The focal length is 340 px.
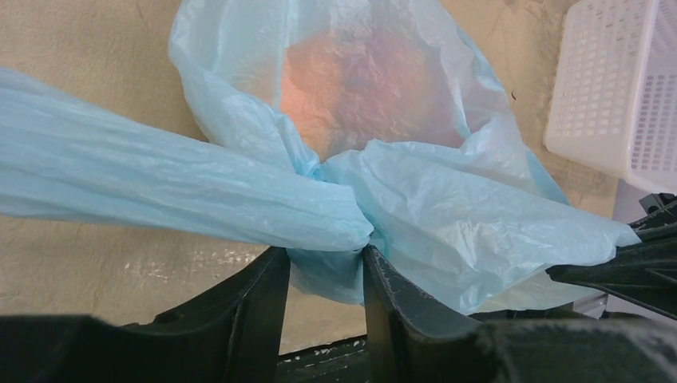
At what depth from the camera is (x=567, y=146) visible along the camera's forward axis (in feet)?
1.396

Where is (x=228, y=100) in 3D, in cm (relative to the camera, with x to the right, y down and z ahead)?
(-4.5, -3.7, 13.4)

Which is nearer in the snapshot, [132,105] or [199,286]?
[132,105]

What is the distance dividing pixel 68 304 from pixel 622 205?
84.5 centimetres

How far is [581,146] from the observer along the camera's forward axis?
40.6 centimetres

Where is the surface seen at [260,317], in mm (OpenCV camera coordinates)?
(-23, 33, 93)

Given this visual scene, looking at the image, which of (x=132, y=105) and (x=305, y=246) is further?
(x=132, y=105)

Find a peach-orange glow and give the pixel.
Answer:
(351,87)

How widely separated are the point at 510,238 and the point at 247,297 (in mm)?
122

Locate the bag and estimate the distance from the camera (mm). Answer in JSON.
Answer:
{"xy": [328, 275], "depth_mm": 144}

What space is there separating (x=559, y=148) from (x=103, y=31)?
480 mm

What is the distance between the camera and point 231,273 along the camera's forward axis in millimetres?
227

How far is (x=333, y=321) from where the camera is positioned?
0.931 ft

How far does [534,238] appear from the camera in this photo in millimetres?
157

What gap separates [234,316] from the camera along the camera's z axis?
7.4cm

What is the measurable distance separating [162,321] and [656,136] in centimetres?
77.7

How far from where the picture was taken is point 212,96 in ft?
0.443

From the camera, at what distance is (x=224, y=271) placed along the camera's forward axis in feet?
0.735

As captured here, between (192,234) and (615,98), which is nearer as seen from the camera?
(192,234)
